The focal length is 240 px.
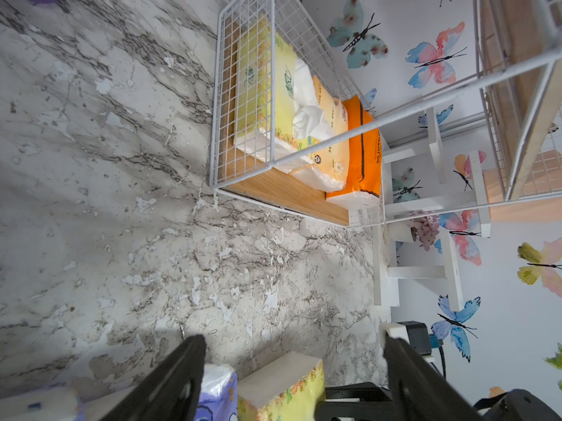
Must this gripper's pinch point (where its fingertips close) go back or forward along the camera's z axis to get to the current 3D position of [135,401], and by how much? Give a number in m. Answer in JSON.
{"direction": "back", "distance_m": 0.031}

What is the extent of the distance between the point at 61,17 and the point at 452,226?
0.79m

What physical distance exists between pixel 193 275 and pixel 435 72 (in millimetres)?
683

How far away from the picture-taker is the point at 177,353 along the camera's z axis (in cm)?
8.3

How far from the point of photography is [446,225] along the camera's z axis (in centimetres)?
63.5

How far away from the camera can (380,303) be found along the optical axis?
52.4 cm

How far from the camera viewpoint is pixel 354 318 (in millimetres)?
440

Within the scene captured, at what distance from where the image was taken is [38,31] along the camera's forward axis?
0.16 metres

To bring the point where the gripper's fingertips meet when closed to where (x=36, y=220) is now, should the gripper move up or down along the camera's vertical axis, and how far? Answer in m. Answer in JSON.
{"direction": "up", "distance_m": 0.047}

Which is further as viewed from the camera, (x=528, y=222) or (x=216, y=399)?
(x=528, y=222)

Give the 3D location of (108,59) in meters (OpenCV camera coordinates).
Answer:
(-0.128, -0.105, 0.186)

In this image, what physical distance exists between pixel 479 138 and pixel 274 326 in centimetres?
75.6

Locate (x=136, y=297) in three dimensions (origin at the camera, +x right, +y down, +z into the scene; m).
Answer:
(-0.105, 0.060, 0.178)

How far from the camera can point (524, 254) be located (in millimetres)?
518

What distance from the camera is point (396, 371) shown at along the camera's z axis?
81 mm

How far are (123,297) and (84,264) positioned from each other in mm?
32

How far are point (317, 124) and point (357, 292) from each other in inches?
13.54

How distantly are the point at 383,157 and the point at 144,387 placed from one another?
72.4 centimetres

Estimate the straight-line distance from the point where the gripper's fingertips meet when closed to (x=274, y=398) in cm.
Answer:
14.2

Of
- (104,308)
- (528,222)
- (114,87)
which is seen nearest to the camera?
(104,308)

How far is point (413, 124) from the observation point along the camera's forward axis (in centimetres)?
70.8

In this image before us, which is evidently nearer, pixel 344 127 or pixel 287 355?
pixel 287 355

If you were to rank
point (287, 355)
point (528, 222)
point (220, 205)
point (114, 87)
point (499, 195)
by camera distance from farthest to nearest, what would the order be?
point (528, 222)
point (499, 195)
point (287, 355)
point (220, 205)
point (114, 87)

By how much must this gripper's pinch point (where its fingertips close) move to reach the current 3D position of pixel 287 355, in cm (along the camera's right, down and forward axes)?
(0.3, 11.0, 18.5)

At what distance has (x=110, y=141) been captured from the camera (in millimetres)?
179

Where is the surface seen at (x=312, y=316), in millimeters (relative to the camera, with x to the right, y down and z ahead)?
(46, 144, 338)

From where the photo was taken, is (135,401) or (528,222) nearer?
(135,401)
